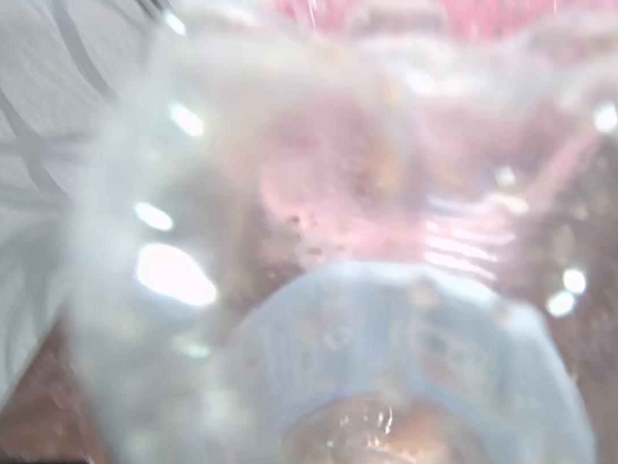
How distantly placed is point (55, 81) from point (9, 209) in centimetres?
18.9

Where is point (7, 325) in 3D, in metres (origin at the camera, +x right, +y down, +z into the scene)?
(-0.452, 0.135, 0.679)

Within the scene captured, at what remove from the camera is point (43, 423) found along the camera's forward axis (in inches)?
22.95

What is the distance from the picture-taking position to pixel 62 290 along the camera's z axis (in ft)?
2.278

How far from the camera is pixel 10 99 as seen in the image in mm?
623

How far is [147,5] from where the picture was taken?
726 mm

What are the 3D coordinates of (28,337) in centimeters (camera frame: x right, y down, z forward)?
(-42.5, 15.4, 68.0)

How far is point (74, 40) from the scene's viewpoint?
66.5 centimetres

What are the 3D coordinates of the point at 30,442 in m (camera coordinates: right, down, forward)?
(-0.362, 0.263, 0.579)

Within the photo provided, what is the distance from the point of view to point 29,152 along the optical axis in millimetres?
654

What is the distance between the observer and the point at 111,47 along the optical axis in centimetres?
70.8

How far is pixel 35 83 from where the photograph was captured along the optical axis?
642 mm

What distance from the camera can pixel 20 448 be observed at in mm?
582
